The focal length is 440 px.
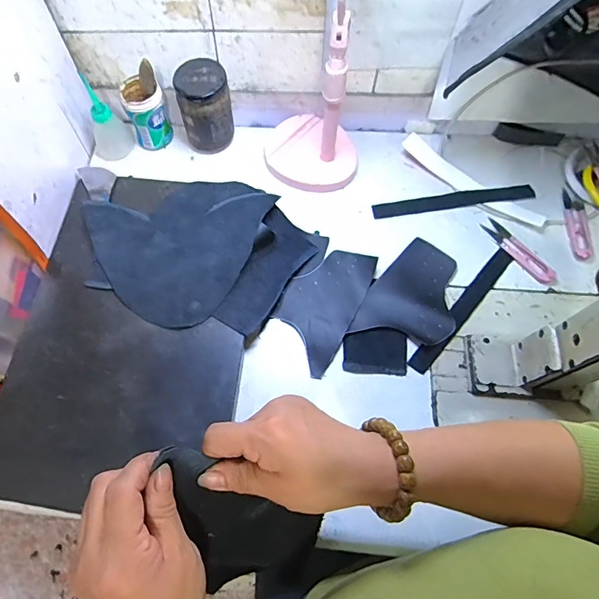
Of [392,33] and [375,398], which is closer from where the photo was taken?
[375,398]

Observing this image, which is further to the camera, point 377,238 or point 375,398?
point 377,238

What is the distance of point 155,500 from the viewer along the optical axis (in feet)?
0.771

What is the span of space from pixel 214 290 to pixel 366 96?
0.346m

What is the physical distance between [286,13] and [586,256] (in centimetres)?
45.2

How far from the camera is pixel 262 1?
1.660 ft

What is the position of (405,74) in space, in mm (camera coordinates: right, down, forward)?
(130, -284, 588)

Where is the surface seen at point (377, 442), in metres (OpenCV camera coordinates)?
(0.048, 0.091, 0.278)

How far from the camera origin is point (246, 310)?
1.599 ft

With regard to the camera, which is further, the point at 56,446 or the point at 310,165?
the point at 310,165

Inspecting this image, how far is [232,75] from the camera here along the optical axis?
59.1 cm

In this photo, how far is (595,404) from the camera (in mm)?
482

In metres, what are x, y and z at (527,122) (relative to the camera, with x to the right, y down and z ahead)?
(0.305, -0.239, 0.646)

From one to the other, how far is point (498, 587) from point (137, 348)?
0.377 meters

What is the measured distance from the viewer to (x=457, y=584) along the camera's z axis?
0.814 ft

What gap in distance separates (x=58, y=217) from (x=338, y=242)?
0.358m

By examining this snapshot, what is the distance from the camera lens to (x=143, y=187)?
55.1 cm

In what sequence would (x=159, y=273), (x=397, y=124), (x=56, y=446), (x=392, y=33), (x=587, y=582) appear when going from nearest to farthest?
1. (x=587, y=582)
2. (x=56, y=446)
3. (x=159, y=273)
4. (x=392, y=33)
5. (x=397, y=124)

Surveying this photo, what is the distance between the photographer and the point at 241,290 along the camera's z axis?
0.497 m

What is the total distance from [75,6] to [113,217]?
24.7cm

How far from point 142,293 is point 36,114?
23.8cm

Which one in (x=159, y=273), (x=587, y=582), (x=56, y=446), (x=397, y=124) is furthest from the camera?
(x=397, y=124)

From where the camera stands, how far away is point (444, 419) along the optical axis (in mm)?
472
